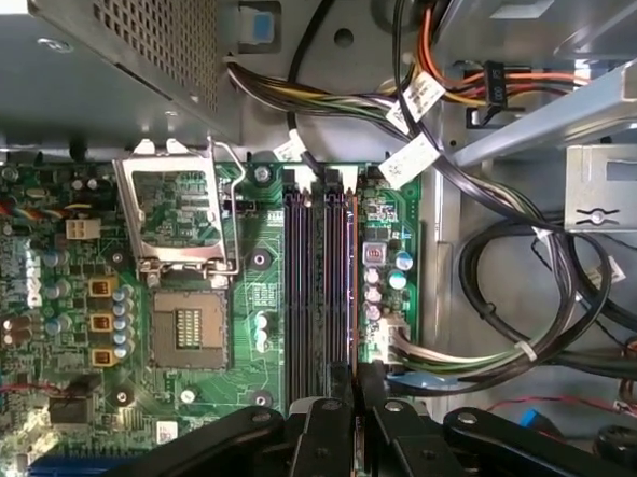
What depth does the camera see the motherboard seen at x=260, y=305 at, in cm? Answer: 22.0
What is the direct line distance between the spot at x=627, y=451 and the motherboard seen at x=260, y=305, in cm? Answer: 18.7
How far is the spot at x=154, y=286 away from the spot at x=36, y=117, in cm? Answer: 9.7
